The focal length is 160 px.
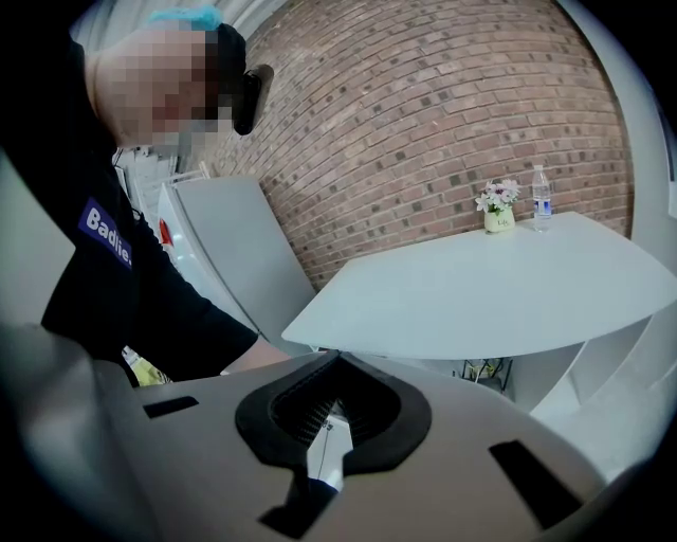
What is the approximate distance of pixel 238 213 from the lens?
636 millimetres

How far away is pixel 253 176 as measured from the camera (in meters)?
0.73

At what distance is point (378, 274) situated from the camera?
557 mm

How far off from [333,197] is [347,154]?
7.55 inches

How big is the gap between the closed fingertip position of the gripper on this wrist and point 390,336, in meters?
0.26

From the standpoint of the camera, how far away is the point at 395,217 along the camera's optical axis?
0.61 meters

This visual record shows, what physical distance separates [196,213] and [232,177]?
10.65 inches

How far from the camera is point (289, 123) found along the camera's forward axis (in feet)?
1.86

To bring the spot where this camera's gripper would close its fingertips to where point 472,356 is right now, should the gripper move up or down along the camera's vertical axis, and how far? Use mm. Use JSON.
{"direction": "down", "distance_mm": 92}

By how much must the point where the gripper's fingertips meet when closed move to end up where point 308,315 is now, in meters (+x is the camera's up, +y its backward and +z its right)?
(-0.099, -0.405, -0.093)

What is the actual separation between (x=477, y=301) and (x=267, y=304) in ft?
2.47

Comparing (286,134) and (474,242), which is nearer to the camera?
(474,242)

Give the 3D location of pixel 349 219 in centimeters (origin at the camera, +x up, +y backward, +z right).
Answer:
(22.5, -70.1, 4.8)

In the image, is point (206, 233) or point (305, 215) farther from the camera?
point (305, 215)

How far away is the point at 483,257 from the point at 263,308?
0.83 meters

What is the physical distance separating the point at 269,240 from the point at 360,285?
516 millimetres

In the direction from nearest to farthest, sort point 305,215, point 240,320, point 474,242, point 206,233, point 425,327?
point 425,327, point 474,242, point 206,233, point 240,320, point 305,215

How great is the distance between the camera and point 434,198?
0.51 meters

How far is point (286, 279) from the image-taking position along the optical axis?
816mm

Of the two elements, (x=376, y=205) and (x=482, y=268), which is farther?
(x=376, y=205)

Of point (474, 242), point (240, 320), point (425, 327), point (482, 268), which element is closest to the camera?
point (425, 327)

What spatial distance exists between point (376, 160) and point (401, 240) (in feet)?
1.10

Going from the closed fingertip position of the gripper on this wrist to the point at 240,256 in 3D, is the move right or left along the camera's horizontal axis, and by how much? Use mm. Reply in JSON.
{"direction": "left", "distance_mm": 410}

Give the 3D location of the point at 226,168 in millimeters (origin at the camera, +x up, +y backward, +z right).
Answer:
(681, -850, -755)

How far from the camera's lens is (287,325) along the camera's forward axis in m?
0.76

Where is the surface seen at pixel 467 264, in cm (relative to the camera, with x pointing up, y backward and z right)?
(1.6, -38.6, 36.3)

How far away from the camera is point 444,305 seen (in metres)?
0.32
